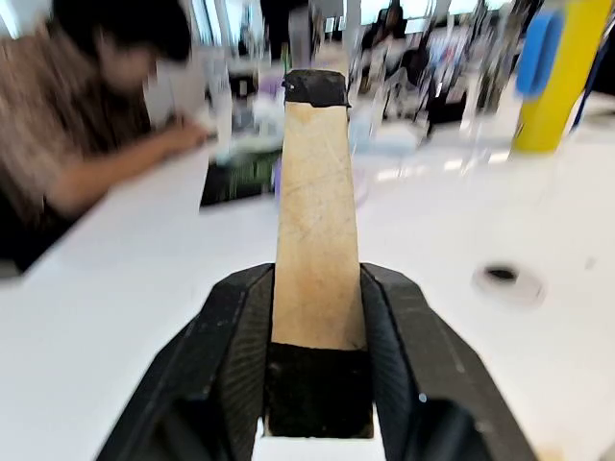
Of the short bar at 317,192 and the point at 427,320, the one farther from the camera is the short bar at 317,192.
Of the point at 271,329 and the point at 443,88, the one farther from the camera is the point at 443,88.
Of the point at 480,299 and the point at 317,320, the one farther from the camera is the point at 480,299.
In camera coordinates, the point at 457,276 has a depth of 28.3 cm.
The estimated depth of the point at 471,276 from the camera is 28.1 cm.
